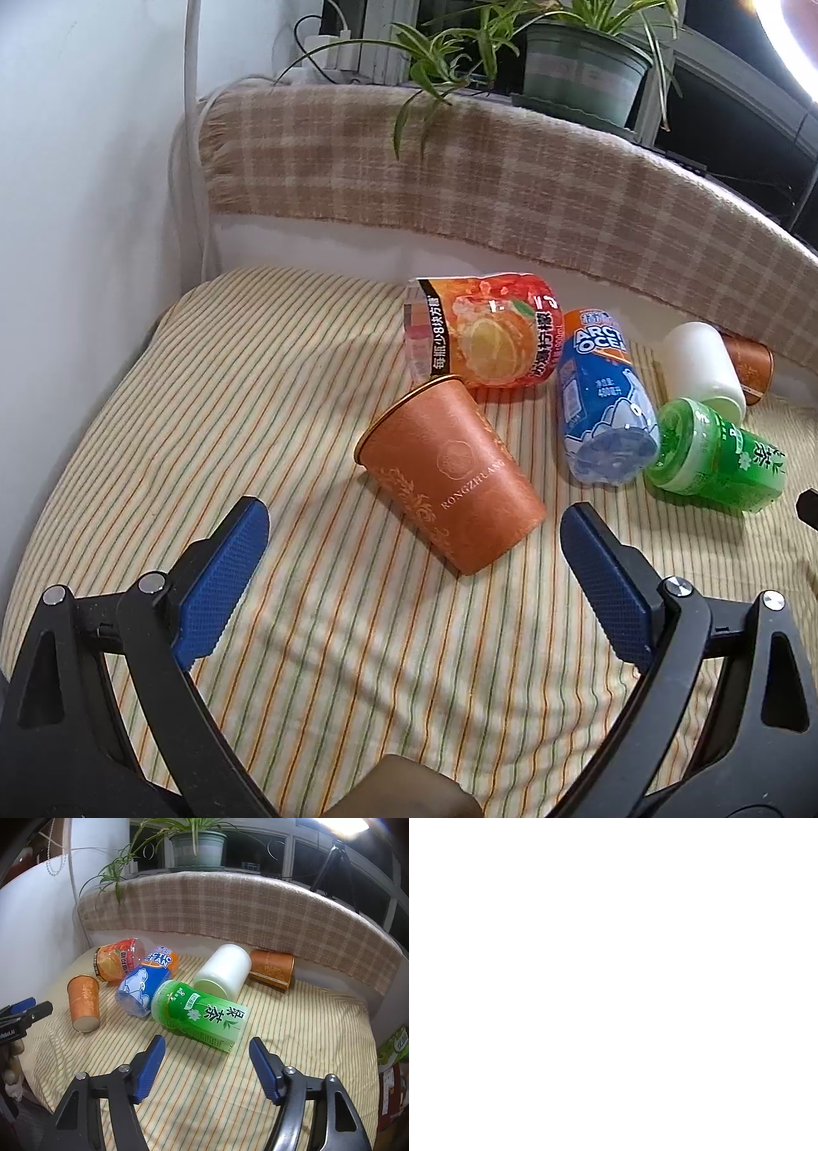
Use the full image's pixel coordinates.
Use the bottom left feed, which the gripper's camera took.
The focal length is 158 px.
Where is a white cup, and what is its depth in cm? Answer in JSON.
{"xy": [224, 973], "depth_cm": 21.6}
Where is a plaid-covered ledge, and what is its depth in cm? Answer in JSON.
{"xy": [243, 910], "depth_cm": 24.4}
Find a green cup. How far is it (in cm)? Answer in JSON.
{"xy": [201, 1014], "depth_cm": 18.1}
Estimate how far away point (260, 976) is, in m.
0.277
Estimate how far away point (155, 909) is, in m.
0.292
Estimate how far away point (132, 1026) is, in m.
0.228
